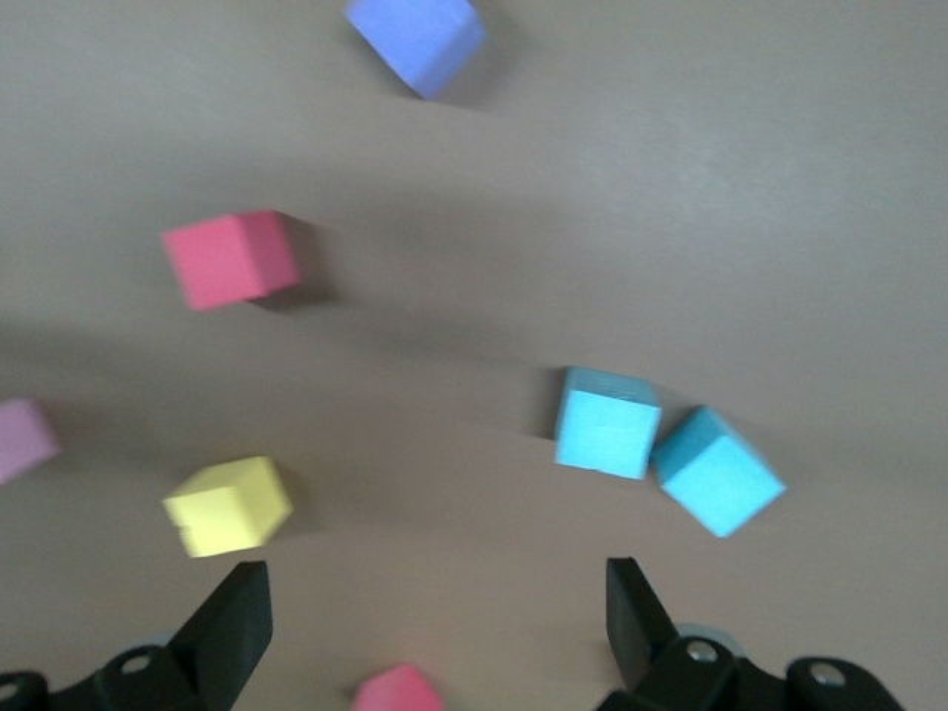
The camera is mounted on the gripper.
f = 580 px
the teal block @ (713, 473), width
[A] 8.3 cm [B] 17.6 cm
A
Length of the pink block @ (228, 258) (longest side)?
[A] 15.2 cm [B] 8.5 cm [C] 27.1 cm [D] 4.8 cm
B
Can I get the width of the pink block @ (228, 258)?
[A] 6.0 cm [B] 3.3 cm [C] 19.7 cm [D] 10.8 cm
A
